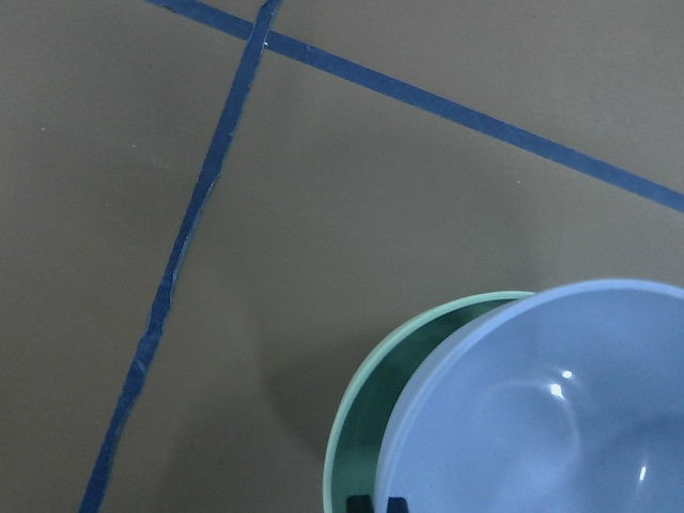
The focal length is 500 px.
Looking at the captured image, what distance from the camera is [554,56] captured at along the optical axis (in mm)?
271

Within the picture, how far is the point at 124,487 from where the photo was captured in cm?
25.6

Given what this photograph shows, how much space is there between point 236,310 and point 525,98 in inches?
7.59

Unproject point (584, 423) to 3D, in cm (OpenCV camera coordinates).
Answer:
(10.6, 7.2, 21.6)

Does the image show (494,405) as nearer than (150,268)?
Yes

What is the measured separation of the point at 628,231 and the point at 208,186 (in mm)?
231

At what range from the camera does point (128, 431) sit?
0.838 ft

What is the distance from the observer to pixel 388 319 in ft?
0.874

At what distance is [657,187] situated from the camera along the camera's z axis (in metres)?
0.278

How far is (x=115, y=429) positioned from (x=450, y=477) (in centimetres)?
16.8

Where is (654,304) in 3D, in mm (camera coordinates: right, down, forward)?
(120, 17, 189)

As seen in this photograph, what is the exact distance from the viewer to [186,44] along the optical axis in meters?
0.253

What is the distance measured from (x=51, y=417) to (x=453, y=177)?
243 millimetres

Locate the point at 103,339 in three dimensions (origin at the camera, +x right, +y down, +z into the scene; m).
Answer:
(-0.122, 0.041, 0.253)

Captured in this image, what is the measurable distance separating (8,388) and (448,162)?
0.256 metres

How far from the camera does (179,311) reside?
0.842 feet

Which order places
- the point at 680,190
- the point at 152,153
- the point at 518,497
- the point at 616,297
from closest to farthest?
the point at 616,297
the point at 518,497
the point at 152,153
the point at 680,190

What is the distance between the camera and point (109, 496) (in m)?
0.255

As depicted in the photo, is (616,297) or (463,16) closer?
(616,297)

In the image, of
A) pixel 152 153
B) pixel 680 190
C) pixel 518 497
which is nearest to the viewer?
pixel 518 497

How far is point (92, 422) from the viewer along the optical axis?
0.832 feet

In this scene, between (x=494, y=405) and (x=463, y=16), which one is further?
(x=463, y=16)

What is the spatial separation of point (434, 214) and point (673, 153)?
142mm
